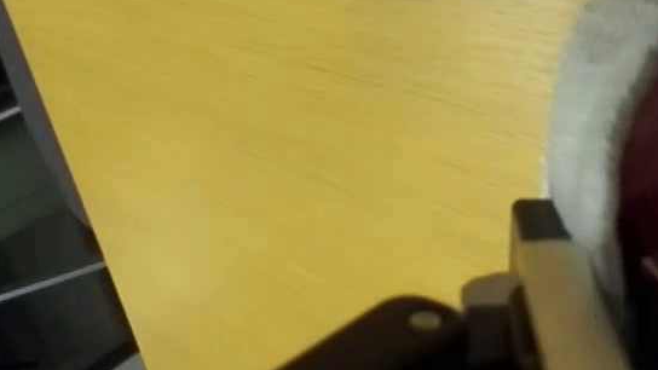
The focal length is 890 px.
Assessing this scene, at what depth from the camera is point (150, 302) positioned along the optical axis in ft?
2.361

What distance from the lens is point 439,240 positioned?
1.339 ft

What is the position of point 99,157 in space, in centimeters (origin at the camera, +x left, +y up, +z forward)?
(16.3, 2.0, 65.5)

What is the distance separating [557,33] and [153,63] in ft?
0.947

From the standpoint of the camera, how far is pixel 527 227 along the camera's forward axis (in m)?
0.153

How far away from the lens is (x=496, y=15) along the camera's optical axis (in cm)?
31.2

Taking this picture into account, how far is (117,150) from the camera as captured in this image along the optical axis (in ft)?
2.051

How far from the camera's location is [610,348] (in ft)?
0.347

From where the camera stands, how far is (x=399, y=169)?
0.402 m

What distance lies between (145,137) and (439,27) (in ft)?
0.960

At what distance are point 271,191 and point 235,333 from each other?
0.173 metres

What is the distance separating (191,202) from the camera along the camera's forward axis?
1.905 feet

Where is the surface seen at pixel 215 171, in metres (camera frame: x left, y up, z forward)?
(0.066, 0.009, 0.533)

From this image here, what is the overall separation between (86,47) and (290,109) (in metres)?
0.198

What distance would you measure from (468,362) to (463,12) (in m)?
0.224

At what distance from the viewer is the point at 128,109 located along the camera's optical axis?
57.8 cm

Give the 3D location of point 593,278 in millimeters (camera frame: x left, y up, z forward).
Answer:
(-39, -14, 130)
